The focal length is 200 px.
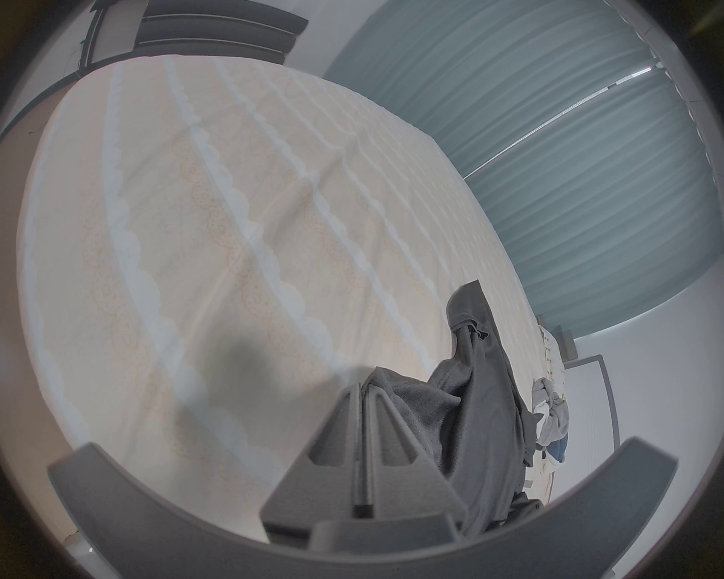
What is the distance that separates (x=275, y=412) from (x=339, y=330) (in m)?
0.067

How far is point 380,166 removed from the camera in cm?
27.5

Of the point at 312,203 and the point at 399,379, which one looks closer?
the point at 399,379

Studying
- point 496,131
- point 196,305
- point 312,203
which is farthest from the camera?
point 496,131

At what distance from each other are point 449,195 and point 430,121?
3.804 feet

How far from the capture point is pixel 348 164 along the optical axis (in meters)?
0.219

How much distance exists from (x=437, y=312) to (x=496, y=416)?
0.207 meters

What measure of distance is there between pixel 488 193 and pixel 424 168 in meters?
1.104

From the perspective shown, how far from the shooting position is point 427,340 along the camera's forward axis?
0.192m

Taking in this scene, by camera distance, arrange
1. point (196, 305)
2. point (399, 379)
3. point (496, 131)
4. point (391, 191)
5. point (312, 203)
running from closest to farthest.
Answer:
point (196, 305)
point (399, 379)
point (312, 203)
point (391, 191)
point (496, 131)

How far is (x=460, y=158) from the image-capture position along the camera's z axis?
114.3cm

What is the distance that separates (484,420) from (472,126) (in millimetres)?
1621

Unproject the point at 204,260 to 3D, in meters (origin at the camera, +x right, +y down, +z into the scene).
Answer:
(-0.090, -0.017, 0.092)

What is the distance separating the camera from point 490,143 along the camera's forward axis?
0.981m

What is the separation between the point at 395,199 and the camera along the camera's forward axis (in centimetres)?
25.9

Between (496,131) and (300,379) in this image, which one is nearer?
(300,379)

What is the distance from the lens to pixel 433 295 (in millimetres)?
229

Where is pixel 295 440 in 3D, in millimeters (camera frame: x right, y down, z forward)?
(-37, 84, 90)

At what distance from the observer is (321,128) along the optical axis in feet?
0.721

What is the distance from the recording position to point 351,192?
0.656ft

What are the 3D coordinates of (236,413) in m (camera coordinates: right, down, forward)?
(-0.063, 0.063, 0.078)

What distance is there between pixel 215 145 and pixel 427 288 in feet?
0.838

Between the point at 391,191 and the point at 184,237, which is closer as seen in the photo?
the point at 184,237
